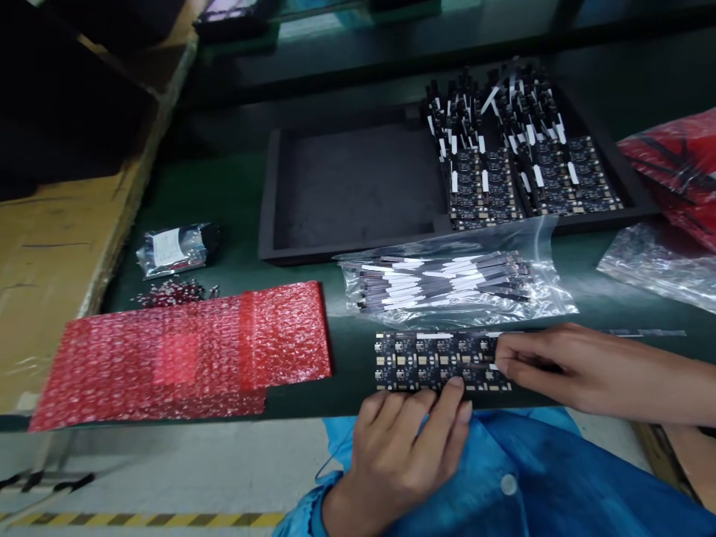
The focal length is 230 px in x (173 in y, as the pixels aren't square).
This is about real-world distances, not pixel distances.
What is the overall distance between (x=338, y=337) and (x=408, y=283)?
11.5 centimetres

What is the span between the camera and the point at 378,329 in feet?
0.860

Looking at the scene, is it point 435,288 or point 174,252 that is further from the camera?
point 174,252

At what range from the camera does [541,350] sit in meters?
0.159

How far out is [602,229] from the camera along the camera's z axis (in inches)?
9.55

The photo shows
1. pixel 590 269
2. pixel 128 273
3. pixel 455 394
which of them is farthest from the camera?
pixel 128 273

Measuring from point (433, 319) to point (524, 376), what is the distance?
10.2 centimetres

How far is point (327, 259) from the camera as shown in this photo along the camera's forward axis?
0.284 meters

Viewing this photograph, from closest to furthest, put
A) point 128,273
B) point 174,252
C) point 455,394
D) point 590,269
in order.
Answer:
point 455,394
point 590,269
point 174,252
point 128,273

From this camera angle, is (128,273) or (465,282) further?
(128,273)

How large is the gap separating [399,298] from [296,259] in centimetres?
13.6

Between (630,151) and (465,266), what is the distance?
0.260m

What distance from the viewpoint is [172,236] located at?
1.178 feet

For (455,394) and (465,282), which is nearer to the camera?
(455,394)

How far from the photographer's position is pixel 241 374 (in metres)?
0.285

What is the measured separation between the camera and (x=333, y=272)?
1.013 feet

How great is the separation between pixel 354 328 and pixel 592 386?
0.211 metres

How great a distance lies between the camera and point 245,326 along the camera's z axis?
29.8 centimetres

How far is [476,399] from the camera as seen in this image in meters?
0.216

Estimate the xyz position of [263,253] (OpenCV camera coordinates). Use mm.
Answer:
(-106, -24, 288)

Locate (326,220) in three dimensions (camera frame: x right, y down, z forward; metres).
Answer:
(-0.039, -0.083, 0.315)

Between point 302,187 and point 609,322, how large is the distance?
0.429 metres

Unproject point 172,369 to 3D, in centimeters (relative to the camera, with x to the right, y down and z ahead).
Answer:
(-21.4, 15.8, 31.6)
